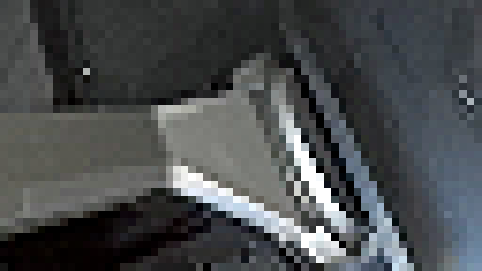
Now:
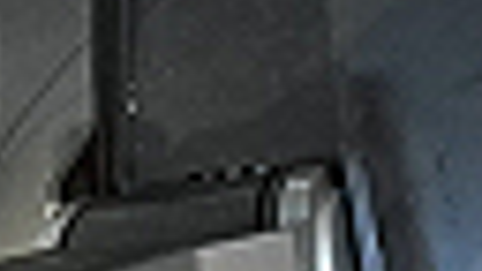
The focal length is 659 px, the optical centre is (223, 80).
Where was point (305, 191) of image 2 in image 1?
[255, 70]
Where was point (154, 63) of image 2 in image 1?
[99, 26]
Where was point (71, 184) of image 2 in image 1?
hidden
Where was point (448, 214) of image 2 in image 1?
[397, 65]
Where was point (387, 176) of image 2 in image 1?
[334, 50]
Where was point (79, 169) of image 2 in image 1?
hidden
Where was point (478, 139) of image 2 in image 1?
out of view
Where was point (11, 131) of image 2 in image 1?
out of view
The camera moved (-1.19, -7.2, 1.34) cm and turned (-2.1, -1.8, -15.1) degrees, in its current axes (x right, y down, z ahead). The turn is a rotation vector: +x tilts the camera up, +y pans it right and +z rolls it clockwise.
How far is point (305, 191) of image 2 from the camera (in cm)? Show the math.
Match in image 1: (255, 70)
Lens distortion: small
Corrected for the turn = (255, 70) rotated by (2.1, 1.8, 15.1) degrees = (280, 57)
Shift in y = 57 − 191 = -134 px
Pixels from centre = 57 − 80 = -23 px
Depth = (focal length × move down − pixels from centre × move ahead) ÷ shift = (659 × (-7.2) − (-23) × 1.34) ÷ (-134) = (-4744.8 − (-30.82)) ÷ (-134) = -4713.98 ÷ (-134) = 35.2 cm
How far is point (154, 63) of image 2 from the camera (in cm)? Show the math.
Match in image 1: (99, 26)
Lens distortion: small
Corrected for the turn = (99, 26) rotated by (2.1, 1.8, 15.1) degrees = (141, -26)
Shift in y = -26 − 63 = -89 px
Pixels from centre = -26 − 80 = -106 px
Depth = (focal length × move down − pixels from centre × move ahead) ÷ shift = (659 × (-7.2) − (-106) × 1.34) ÷ (-89) = (-4744.8 − (-142.04)) ÷ (-89) = -4602.76 ÷ (-89) = 51.7 cm
